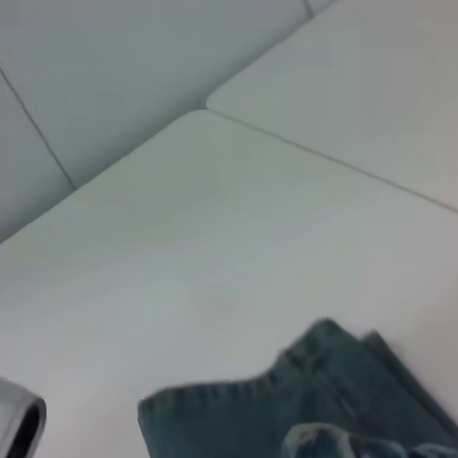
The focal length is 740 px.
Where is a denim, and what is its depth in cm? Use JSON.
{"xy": [341, 381], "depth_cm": 50.6}
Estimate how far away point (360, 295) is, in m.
0.57
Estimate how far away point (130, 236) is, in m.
0.78
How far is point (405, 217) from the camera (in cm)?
61.7
